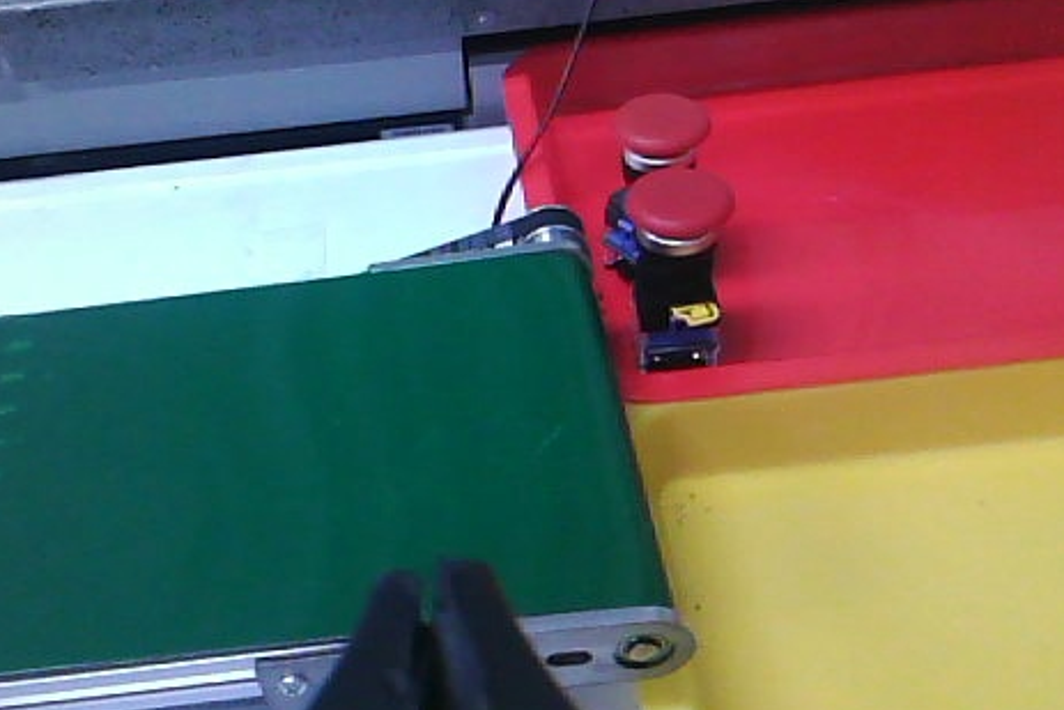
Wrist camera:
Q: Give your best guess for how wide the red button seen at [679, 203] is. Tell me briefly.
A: I'd estimate 3.7 centimeters.
